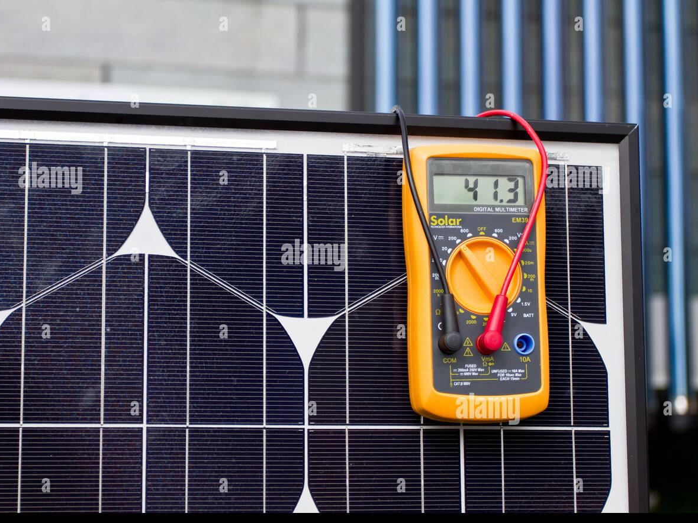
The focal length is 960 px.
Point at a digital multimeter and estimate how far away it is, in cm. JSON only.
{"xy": [475, 276], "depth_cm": 55.4}
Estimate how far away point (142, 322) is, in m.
0.553
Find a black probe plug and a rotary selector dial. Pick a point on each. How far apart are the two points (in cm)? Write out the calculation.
Black probe plug: at (449, 326), depth ≈ 54.1 cm
Rotary selector dial: at (481, 273), depth ≈ 55.0 cm
Offset across the image ≈ 3.6 cm
Depth offset = 55.0 − 54.1 = 0.9 cm
Total distance = √(offset across the image² + depth offset²) = √(3.6² + 0.9²) = 3.7 cm
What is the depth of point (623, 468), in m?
0.577
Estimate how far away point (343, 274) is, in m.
0.566
